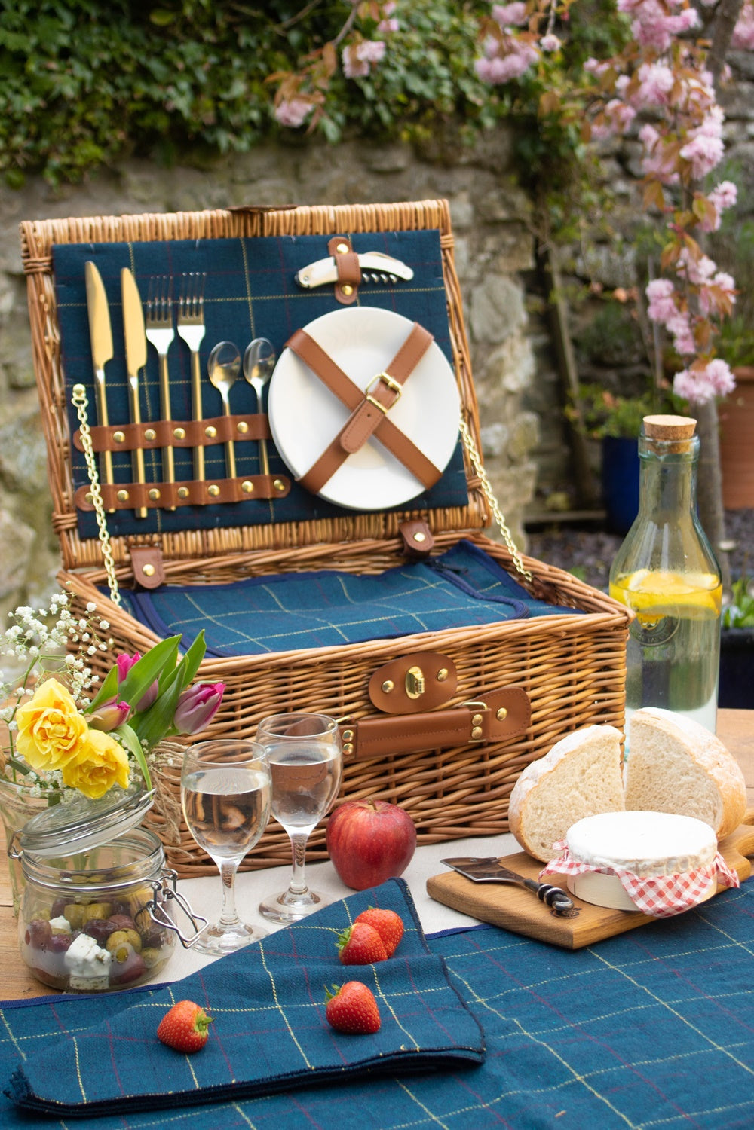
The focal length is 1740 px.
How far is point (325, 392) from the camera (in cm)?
156.6
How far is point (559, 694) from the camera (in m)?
1.370
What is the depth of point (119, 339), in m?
1.513
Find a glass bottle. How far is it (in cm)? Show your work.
Position in the image: (669, 581)
Edges: (663, 416), (676, 712)
Apparent size = sqrt((676 - 663)^2 + (712 - 416)^2) = 296 px
Real size ≈ 23.6 cm
Depth = focal length * real size / apparent size = 1740 * 23.6 / 296 = 138.7 cm
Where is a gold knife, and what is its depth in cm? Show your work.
Position in the image: (99, 354)
Edges: (93, 264), (108, 512)
Apparent size = sqrt((108 - 93)^2 + (512 - 264)^2) = 248 px
Real size ≈ 21.3 cm
Depth = focal length * real size / apparent size = 1740 * 21.3 / 248 = 149.4 cm
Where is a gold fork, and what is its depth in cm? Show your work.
Position in the image: (163, 345)
Edges: (158, 277), (170, 508)
Apparent size = sqrt((170 - 158)^2 + (508 - 277)^2) = 231 px
Real size ≈ 20.2 cm
Depth = focal length * real size / apparent size = 1740 * 20.2 / 231 = 152.2 cm
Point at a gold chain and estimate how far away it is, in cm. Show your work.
Position in the image: (96, 493)
Edges: (76, 384), (117, 603)
Apparent size = sqrt((117 - 76)^2 + (603 - 384)^2) = 223 px
Real size ≈ 19.1 cm
Depth = focal length * real size / apparent size = 1740 * 19.1 / 223 = 149.0 cm
